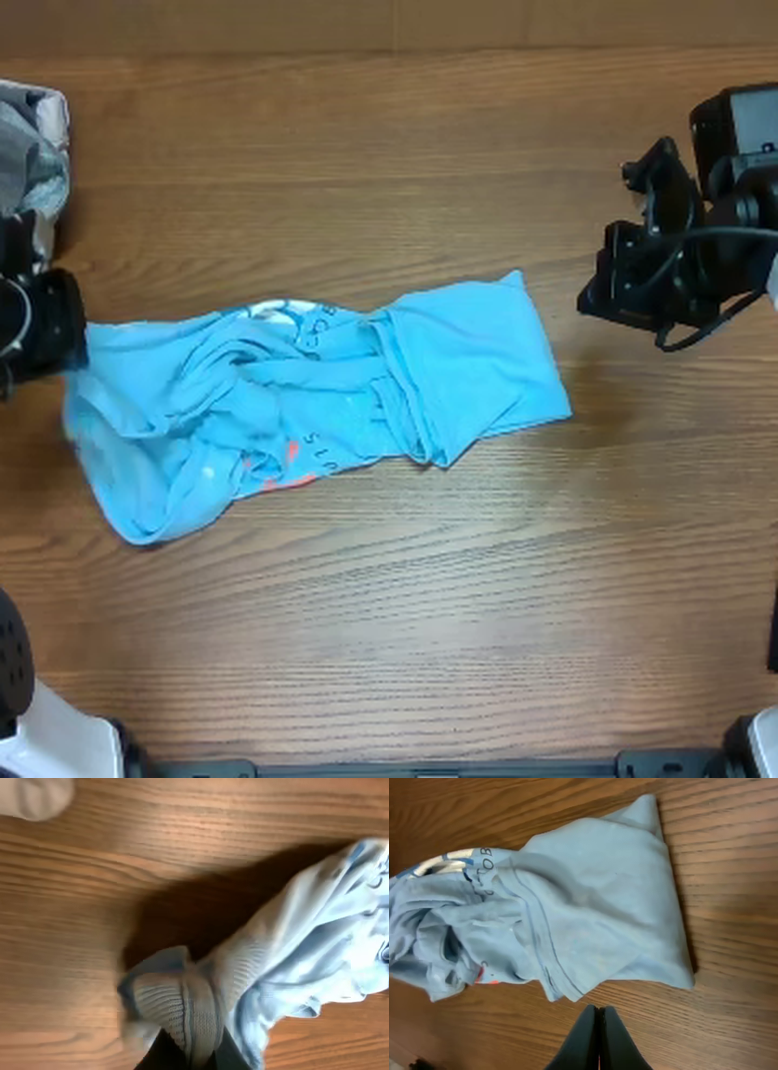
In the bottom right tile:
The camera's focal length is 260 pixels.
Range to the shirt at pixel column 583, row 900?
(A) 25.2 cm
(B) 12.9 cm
A
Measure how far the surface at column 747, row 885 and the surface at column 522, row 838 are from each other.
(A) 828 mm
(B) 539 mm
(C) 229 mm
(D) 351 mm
C
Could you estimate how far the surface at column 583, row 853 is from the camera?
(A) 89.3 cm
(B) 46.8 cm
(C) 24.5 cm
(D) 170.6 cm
C
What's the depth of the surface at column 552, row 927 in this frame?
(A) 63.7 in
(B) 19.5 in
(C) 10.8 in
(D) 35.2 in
C
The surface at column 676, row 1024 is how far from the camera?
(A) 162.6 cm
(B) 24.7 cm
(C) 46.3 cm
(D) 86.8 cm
B
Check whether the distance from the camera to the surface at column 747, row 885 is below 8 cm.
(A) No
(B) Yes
A
